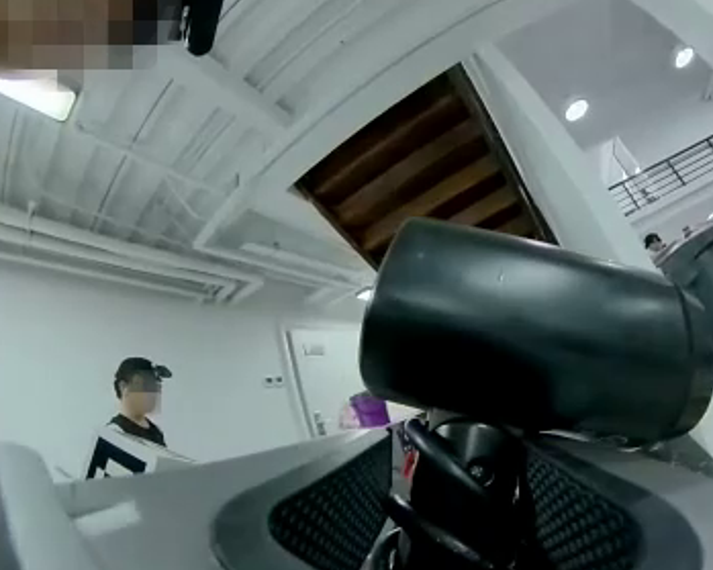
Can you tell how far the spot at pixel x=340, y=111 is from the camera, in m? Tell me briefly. Approximately 1.6 metres.
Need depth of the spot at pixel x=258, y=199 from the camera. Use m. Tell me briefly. About 2.0 metres.
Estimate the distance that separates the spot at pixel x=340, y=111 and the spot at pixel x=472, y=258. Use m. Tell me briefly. Roughly 1.8 metres.
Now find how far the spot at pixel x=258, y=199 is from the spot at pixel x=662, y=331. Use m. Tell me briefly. About 2.2 metres, straight-line.
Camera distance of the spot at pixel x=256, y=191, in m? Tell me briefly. 2.0 metres from the camera.
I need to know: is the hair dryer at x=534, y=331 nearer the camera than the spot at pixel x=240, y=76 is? yes
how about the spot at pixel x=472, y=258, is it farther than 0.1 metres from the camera no
